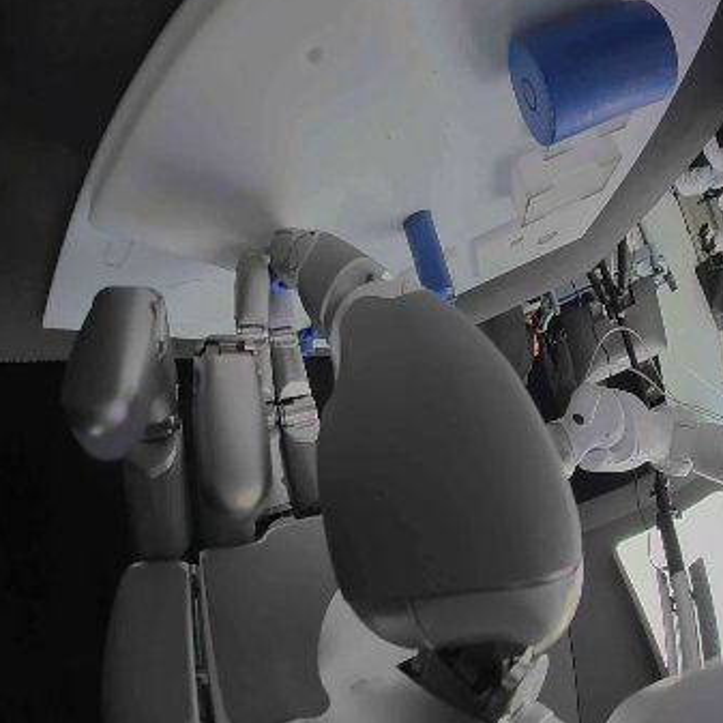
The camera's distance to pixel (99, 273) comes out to 100 mm.
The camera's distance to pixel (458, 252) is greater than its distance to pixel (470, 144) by 114 mm.
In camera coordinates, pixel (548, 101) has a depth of 65 mm.
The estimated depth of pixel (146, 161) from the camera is 58 mm.
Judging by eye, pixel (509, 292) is 509 mm from the camera.
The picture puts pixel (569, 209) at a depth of 203 mm.
